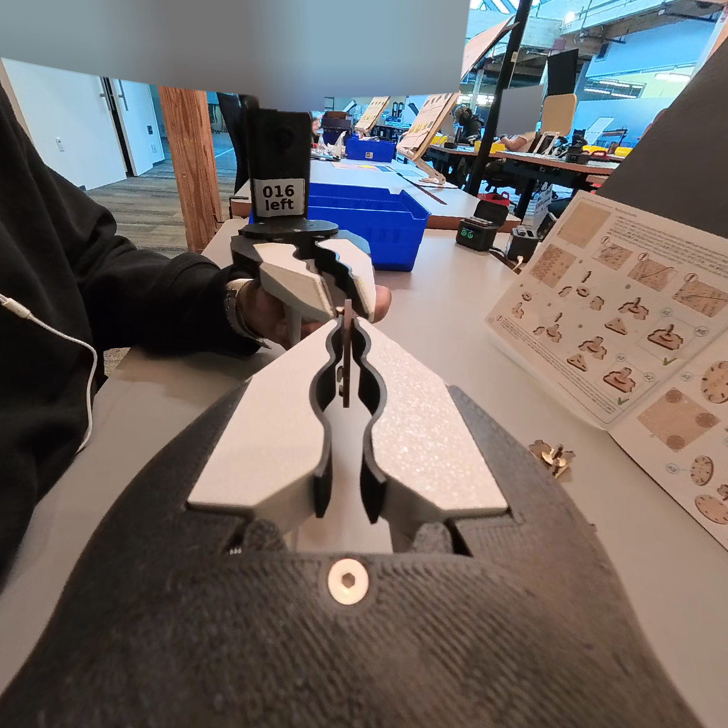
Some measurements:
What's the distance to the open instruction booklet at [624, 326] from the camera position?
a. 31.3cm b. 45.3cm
a
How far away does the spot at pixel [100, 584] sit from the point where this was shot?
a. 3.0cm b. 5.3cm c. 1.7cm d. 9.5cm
b
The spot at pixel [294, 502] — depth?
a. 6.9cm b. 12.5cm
a
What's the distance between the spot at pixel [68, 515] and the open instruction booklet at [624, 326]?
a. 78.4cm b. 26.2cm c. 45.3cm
c
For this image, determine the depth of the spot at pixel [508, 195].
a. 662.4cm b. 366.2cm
b
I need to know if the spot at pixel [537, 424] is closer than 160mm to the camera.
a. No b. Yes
a
